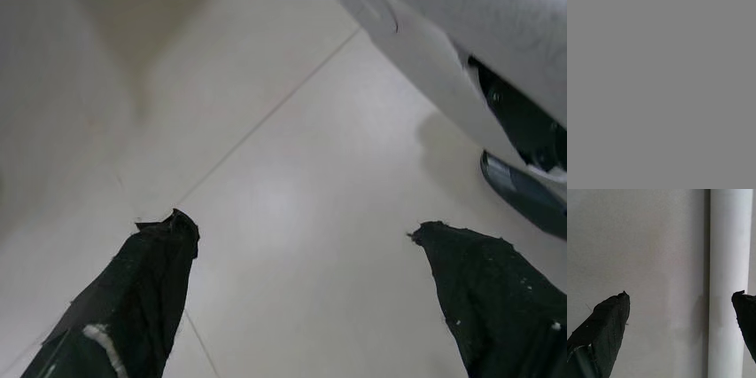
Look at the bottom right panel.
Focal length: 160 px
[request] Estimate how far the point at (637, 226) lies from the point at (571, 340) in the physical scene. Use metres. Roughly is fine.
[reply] About 0.10 m.
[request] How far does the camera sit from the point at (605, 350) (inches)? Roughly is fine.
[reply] About 3 in.
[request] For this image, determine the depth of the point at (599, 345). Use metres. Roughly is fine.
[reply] About 0.06 m.
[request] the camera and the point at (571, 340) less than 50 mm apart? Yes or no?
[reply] No.
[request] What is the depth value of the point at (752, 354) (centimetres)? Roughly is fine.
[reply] About 8 cm.
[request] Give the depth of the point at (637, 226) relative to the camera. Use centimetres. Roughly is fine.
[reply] About 13 cm.
